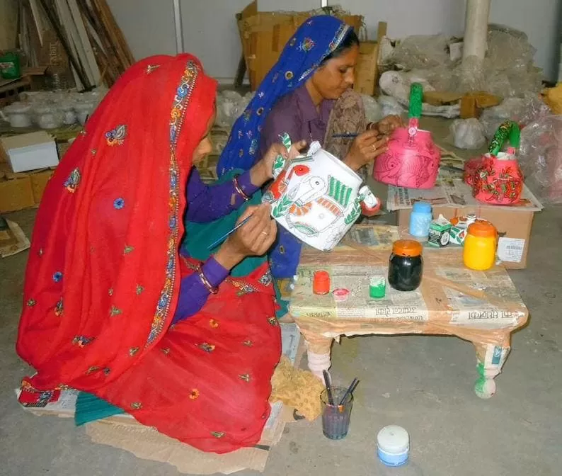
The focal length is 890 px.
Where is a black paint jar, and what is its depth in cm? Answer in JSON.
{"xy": [405, 265], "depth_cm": 214.7}
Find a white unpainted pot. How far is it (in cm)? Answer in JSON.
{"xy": [318, 197], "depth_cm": 213.5}
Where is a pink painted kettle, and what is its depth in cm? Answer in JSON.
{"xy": [410, 152], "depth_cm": 269.8}
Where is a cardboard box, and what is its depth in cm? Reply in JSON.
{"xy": [501, 221], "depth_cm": 272.5}
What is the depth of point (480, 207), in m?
2.71
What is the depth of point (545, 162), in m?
3.42
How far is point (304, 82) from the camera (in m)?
2.65
